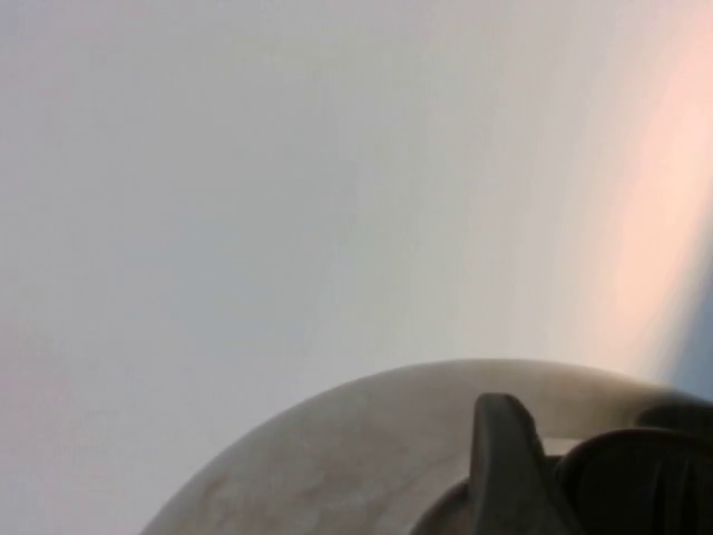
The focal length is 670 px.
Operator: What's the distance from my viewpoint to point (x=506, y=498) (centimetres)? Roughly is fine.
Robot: 8 centimetres
